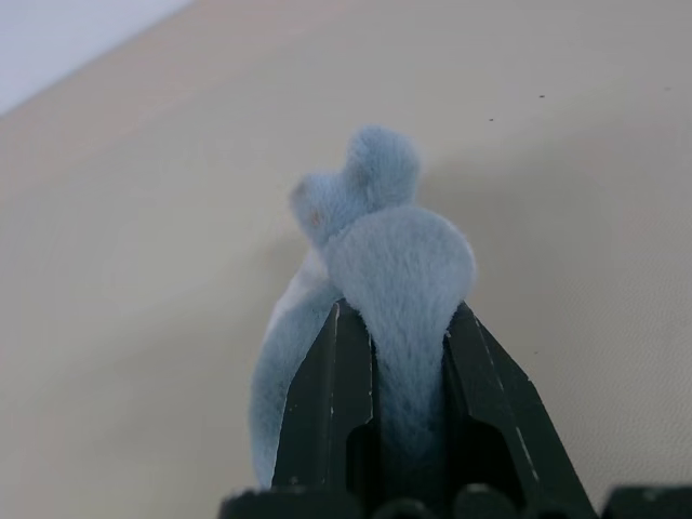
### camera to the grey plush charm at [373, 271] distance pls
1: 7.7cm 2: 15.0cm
1

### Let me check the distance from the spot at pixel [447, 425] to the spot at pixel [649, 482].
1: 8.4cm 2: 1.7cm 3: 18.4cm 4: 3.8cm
1

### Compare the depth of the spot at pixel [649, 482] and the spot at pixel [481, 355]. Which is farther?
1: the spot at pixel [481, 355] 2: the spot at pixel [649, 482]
2

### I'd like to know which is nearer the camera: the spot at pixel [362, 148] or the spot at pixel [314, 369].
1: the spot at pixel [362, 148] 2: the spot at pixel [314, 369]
2

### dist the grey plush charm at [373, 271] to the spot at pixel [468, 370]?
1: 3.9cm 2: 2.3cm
2

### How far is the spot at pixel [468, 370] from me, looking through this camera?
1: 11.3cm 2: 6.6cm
2

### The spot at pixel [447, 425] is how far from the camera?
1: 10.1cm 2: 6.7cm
2

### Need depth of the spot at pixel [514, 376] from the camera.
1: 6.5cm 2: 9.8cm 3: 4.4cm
1

